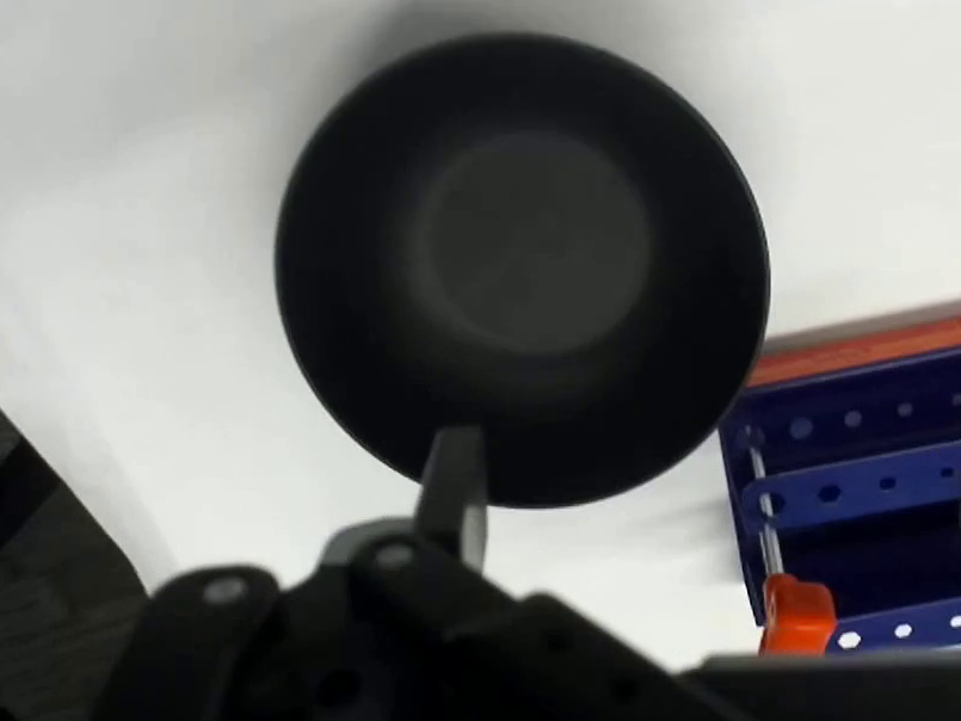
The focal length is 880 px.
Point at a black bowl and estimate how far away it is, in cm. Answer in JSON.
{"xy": [530, 240], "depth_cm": 37.4}
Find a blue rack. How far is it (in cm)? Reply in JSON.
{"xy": [894, 479], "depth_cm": 36.0}
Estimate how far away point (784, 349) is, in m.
0.40
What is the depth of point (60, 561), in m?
1.52
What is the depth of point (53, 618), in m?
1.56
